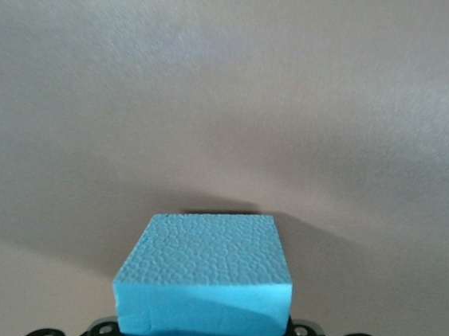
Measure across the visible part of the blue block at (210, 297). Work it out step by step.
True span ≈ 5.9 cm
Edge pixels: (116, 298), (290, 297)
Span in the image = √((290 - 116)² + (298 - 297)²) = 174 px
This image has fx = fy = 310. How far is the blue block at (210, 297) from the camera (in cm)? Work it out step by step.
Depth = focal length · true span / span in the image = 310 · 5.9 / 174 = 10.5 cm
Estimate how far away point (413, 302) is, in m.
0.17
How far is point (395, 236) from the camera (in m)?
0.16
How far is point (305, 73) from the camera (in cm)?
14.2
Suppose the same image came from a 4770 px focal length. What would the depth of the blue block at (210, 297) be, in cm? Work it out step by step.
Depth = focal length · true span / span in the image = 4770 · 5.9 / 174 = 161.7 cm
